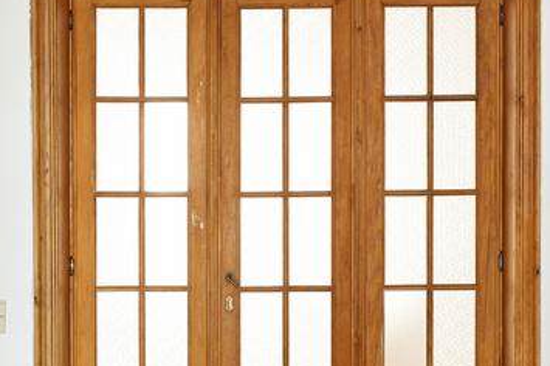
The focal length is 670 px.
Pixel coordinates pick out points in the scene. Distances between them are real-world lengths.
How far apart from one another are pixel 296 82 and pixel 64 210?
119 cm

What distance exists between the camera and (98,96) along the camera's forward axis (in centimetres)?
310

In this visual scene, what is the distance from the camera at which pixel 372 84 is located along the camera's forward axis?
310 centimetres

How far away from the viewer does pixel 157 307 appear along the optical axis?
3.04 m

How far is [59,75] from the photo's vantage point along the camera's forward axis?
2.99 meters

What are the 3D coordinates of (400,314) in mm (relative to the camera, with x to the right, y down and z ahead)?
(574, 599, 3026)

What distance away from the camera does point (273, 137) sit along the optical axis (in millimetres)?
3113

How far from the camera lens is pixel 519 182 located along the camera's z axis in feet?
9.48

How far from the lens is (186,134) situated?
310cm

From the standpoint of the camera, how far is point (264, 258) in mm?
3058

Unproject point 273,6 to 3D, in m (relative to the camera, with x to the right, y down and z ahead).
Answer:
(-0.01, -0.80, 3.15)

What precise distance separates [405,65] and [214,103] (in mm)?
885

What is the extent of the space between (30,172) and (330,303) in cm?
143

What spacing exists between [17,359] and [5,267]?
39cm

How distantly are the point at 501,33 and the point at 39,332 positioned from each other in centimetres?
243

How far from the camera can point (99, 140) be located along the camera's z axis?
3.10 m

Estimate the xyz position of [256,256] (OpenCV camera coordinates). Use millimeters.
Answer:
(-85, 339, 3061)

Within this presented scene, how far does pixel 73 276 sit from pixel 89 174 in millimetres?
469
